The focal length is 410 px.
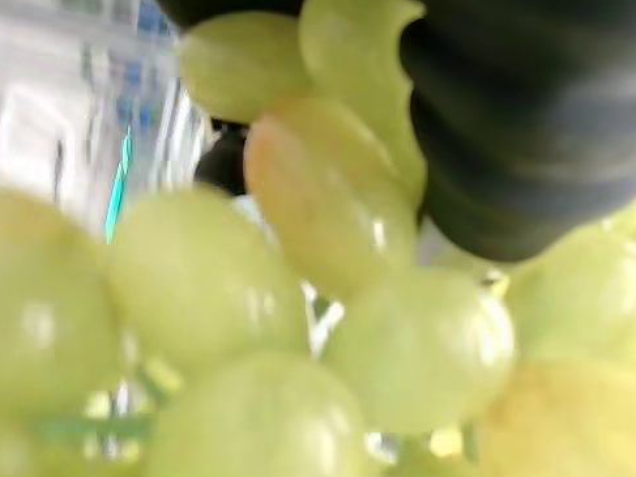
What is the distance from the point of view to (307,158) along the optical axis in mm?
81

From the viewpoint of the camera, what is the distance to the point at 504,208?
6.4 centimetres

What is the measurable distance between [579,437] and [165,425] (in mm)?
75

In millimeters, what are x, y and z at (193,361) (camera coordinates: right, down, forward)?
(-22, 22, 73)

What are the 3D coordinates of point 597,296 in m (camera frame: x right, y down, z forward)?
(0.055, 0.011, 0.076)

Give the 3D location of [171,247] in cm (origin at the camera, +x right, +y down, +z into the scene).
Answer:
(-2.6, 0.2, 7.7)

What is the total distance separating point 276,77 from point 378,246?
43mm

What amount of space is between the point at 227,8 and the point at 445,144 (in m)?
0.055

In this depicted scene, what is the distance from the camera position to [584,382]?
7.3cm

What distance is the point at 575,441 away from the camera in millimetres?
69

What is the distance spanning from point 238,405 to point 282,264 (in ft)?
0.089

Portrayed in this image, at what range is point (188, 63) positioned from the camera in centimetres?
9.4

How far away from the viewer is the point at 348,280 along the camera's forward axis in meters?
0.081

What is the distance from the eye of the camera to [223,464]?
0.209 ft

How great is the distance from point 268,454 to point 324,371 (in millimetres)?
17

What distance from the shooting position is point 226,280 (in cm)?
7.4

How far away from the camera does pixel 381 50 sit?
0.253 ft

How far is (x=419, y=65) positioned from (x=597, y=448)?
7.3cm
